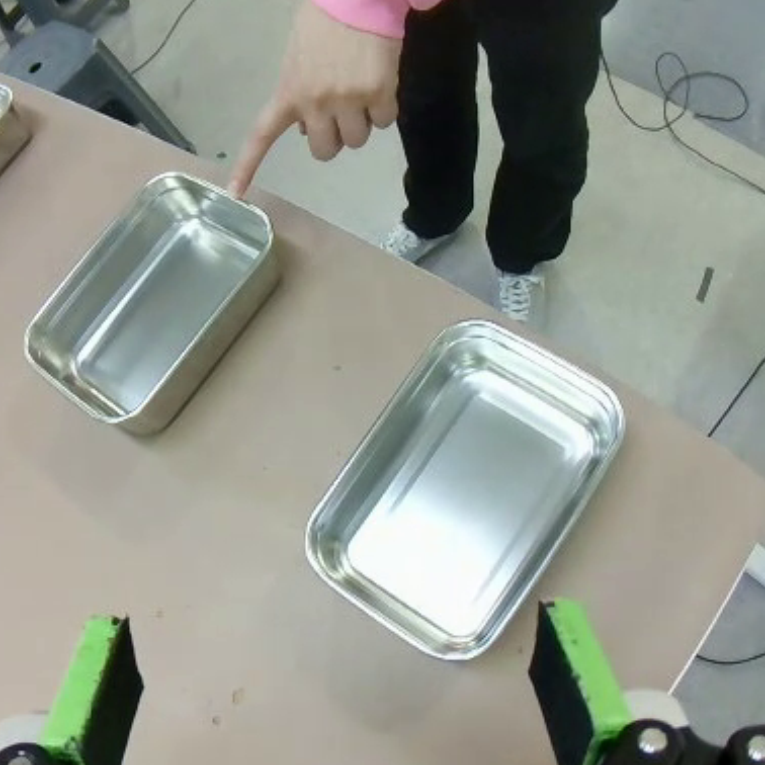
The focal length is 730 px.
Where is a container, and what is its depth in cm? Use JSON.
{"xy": [148, 310], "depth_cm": 56.5}
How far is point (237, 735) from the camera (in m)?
0.445
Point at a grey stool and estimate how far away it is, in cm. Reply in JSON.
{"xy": [59, 57], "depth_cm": 139.9}
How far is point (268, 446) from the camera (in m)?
0.503
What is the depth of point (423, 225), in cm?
149.9
